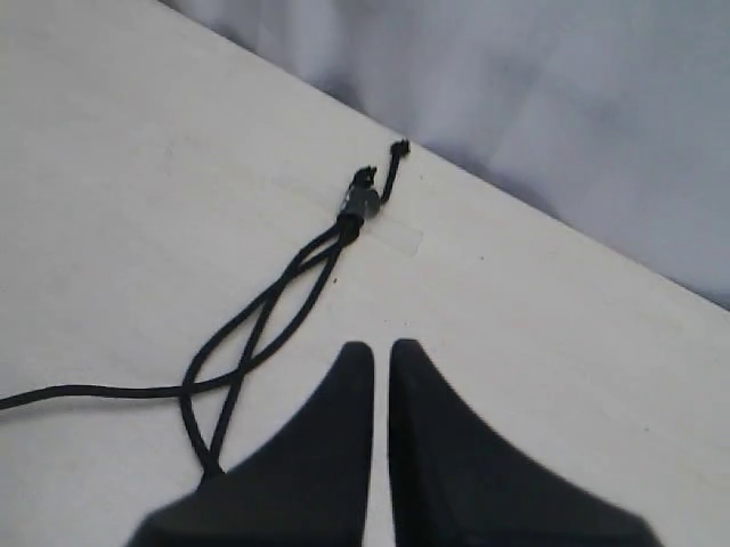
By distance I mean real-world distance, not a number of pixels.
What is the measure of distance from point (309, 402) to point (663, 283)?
21.05 inches

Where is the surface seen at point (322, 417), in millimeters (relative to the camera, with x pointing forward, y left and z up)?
(83, 6, -25)

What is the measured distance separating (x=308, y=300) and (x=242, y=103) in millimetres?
227

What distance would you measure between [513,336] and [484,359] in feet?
0.122

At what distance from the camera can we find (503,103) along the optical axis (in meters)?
0.501

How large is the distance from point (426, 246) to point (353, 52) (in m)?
0.202

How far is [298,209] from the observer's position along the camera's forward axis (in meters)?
0.486

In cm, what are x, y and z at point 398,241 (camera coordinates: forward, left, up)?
(49.1, -3.0, 0.9)

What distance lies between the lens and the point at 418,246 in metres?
0.493

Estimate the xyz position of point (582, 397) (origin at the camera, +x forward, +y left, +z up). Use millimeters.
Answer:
(441, -170, -114)

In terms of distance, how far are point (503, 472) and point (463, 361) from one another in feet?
1.240

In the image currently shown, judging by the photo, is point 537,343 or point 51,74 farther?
point 51,74

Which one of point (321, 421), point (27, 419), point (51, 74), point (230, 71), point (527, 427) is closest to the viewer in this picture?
point (321, 421)

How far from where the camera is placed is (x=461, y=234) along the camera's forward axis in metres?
0.513

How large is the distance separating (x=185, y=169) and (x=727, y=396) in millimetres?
495

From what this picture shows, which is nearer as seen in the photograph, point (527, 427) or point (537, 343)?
point (527, 427)

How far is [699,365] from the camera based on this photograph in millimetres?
487

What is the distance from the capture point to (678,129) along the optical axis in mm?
442

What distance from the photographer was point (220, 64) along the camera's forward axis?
571 mm

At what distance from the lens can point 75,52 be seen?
0.531 metres

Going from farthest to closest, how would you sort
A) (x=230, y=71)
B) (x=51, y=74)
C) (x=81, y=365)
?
(x=230, y=71) → (x=51, y=74) → (x=81, y=365)

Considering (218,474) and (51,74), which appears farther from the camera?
(51,74)

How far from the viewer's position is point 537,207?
56.4 centimetres
